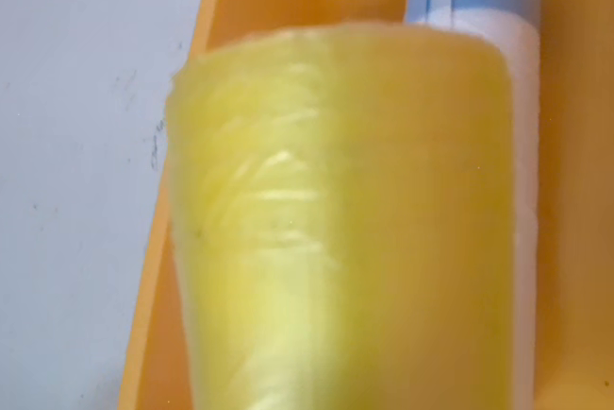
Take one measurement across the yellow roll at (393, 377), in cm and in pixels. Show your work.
Real size ≈ 3.9 cm
Opposite edges: (191, 381), (510, 376)
Apparent size = √((510 - 191)² + (381 - 376)²) = 319 px
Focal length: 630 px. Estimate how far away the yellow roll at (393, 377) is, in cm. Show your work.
Distance from the camera = focal length · real size / apparent size = 630 · 3.9 / 319 = 7.7 cm
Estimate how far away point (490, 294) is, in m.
0.08
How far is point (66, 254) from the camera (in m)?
0.33
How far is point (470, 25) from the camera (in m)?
0.20
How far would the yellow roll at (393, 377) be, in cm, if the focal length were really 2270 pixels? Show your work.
Distance from the camera = focal length · real size / apparent size = 2270 · 3.9 / 319 = 27.8 cm
